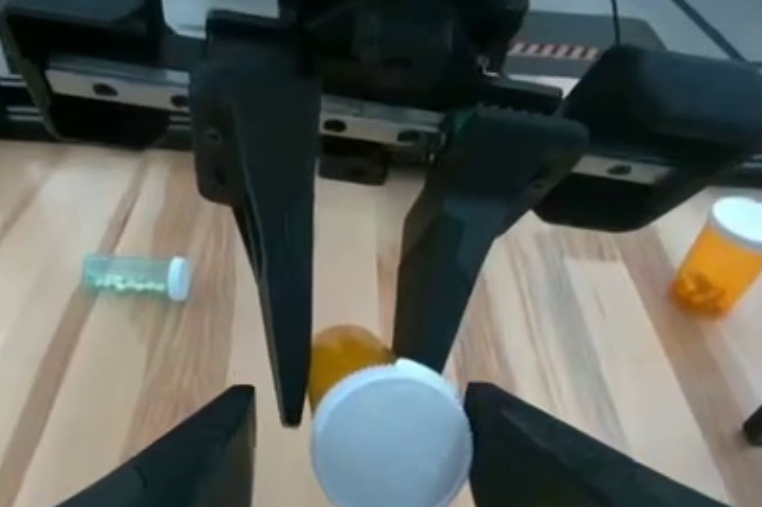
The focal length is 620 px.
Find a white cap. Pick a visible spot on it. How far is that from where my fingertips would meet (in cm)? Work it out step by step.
Where the fingertips would meet: at (363, 409), depth ≈ 10.9 cm
White cap: at (391, 444), depth ≈ 9.6 cm
Ahead = object depth − fingertip depth = 9.6 − 10.9 = -1.3 cm
Right of the fingertips ≈ 0.3 cm
Down from the fingertips ≈ 0.3 cm
Distance = √(ahead² + right² + down²) = √((-1.3)² + 0.3² + 0.3²) = 1.4 cm
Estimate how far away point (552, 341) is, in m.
0.379
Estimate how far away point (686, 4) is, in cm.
320.5
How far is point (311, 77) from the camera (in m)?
0.150
